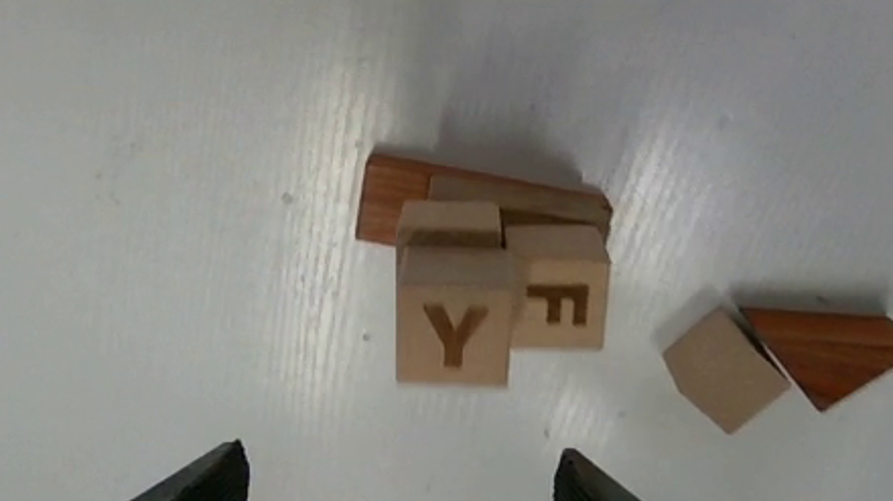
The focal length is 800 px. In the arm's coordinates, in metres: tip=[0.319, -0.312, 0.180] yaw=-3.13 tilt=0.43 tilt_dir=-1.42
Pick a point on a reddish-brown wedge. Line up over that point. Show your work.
Reddish-brown wedge: pixel (827, 349)
Spot straight below the gripper: (424, 322)
Offset right in the picture ≈ 0.141 m
Offset up in the picture ≈ -0.038 m
Picture right, in the arm's axes = (cos(yaw), sin(yaw)) = (cos(-3.13), sin(-3.13)) = (-1.000, -0.012)
Picture up, in the arm's axes = (-sin(yaw), cos(yaw)) = (0.012, -1.000)
Move = offset right × picture right + offset up × picture up = 0.141 × (-1.000, -0.012) + (-0.038) × (0.012, -1.000) = (-0.141, 0.036) m
Goal = tip + move = (0.319, -0.312) + (-0.141, 0.036) = (0.178, -0.276) m
Length of the move = √((-0.141)² + 0.036²) = 0.146 m
Lined up already (within 0.02 m)? 0.146 ≥ 0.02, so no
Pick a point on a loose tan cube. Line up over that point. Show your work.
Loose tan cube: pixel (723, 368)
Spot straight below the gripper: (424, 322)
Offset right in the picture ≈ 0.105 m
Offset up in the picture ≈ -0.046 m
Picture right, in the arm's axes = (cos(yaw), sin(yaw)) = (cos(-3.13), sin(-3.13)) = (-1.000, -0.012)
Picture up, in the arm's axes = (-sin(yaw), cos(yaw)) = (0.012, -1.000)
Move = offset right × picture right + offset up × picture up = 0.105 × (-1.000, -0.012) + (-0.046) × (0.012, -1.000) = (-0.106, 0.045) m
Goal = tip + move = (0.319, -0.312) + (-0.106, 0.045) = (0.213, -0.267) m
Length of the move = √((-0.106)² + 0.045²) = 0.115 m
Lined up already (within 0.02 m)? 0.115 ≥ 0.02, so no
